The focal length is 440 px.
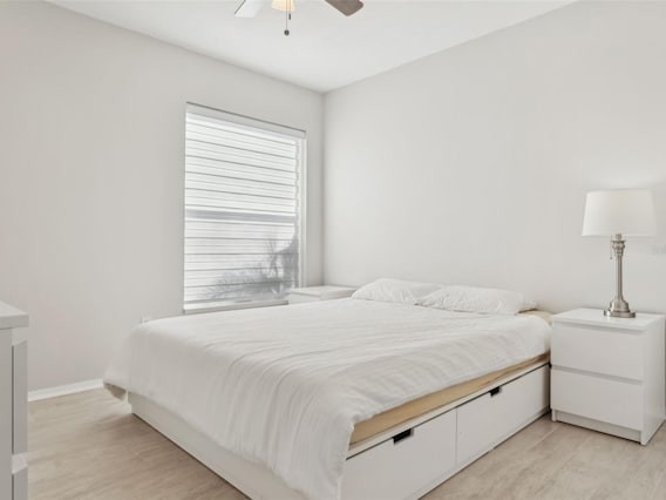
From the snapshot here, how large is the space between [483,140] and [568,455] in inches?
93.6

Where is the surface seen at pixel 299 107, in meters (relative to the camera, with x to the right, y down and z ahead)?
(-0.36, -1.52, 4.68)

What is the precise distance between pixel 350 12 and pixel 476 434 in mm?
2282

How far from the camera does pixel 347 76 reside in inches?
175

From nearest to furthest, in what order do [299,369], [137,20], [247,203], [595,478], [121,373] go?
[299,369] < [595,478] < [121,373] < [137,20] < [247,203]

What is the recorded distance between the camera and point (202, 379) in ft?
6.54

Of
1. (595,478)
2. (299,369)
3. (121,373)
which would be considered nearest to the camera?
(299,369)

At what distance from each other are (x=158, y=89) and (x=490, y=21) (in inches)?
105

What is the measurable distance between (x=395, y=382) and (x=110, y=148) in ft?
9.26

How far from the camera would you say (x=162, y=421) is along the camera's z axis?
2.38 meters

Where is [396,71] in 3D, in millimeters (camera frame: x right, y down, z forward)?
(608, -1710, 4229)

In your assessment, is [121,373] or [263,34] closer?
[121,373]

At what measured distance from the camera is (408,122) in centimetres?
416

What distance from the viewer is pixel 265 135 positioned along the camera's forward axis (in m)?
4.43

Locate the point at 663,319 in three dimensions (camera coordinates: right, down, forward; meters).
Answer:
(2.00, 0.42, 2.74)

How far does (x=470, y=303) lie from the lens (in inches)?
125

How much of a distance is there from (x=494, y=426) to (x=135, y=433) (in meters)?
1.93

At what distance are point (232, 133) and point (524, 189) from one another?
2613mm

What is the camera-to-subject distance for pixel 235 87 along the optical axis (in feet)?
13.5

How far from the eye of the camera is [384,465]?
5.50 feet

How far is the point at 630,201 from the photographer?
261 cm

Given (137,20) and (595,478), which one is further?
(137,20)
